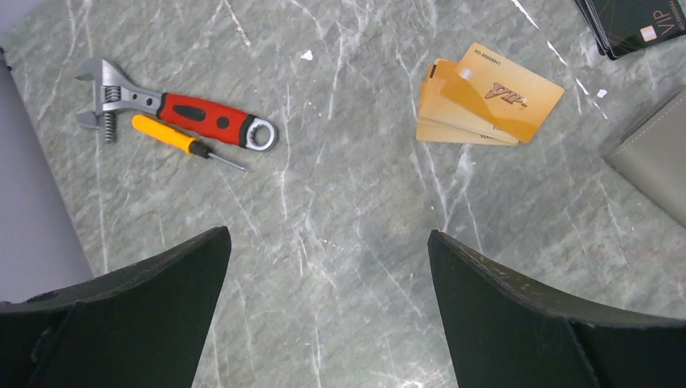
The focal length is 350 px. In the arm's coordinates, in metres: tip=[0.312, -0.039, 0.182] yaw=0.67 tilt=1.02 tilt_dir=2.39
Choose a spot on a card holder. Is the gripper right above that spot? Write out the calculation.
Card holder: pixel (649, 158)
Where the gripper would land: (379, 237)
Gap right in the picture: about 0.206 m
Gap up in the picture: about 0.062 m
Picture right, in the arm's axes = (cos(yaw), sin(yaw)) = (cos(0.67), sin(0.67)) = (0.784, 0.621)
Picture up, in the arm's axes = (-sin(yaw), cos(yaw)) = (-0.621, 0.784)
Move = gap right * picture right + gap up * picture up = 0.206 * (0.784, 0.621) + 0.062 * (-0.621, 0.784) = (0.123, 0.177) m
Goal = tip + move = (0.312, -0.039) + (0.123, 0.177) = (0.435, 0.138) m
Distance to move = sqrt(0.123^2 + 0.177^2) = 0.216 m
Lined up (within 0.02 m)? 0.216 >= 0.02, so no
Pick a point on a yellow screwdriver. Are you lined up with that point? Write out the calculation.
Yellow screwdriver: pixel (150, 127)
Where the gripper would land: (379, 237)
Gap right in the picture: about -0.235 m
Gap up in the picture: about 0.111 m
Picture right, in the arm's axes = (cos(yaw), sin(yaw)) = (cos(0.67), sin(0.67)) = (0.784, 0.621)
Picture up, in the arm's axes = (-sin(yaw), cos(yaw)) = (-0.621, 0.784)
Move = gap right * picture right + gap up * picture up = -0.235 * (0.784, 0.621) + 0.111 * (-0.621, 0.784) = (-0.253, -0.059) m
Goal = tip + move = (0.312, -0.039) + (-0.253, -0.059) = (0.059, -0.098) m
Distance to move = sqrt((-0.253)^2 + (-0.059)^2) = 0.260 m
Lined up (within 0.02 m)? 0.260 >= 0.02, so no
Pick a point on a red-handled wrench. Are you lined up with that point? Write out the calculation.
Red-handled wrench: pixel (218, 121)
Where the gripper would land: (379, 237)
Gap right in the picture: about -0.157 m
Gap up in the picture: about 0.112 m
Picture right, in the arm's axes = (cos(yaw), sin(yaw)) = (cos(0.67), sin(0.67)) = (0.784, 0.621)
Picture up, in the arm's axes = (-sin(yaw), cos(yaw)) = (-0.621, 0.784)
Move = gap right * picture right + gap up * picture up = -0.157 * (0.784, 0.621) + 0.112 * (-0.621, 0.784) = (-0.193, -0.010) m
Goal = tip + move = (0.312, -0.039) + (-0.193, -0.010) = (0.119, -0.049) m
Distance to move = sqrt((-0.193)^2 + (-0.010)^2) = 0.193 m
Lined up (within 0.02 m)? 0.193 >= 0.02, so no
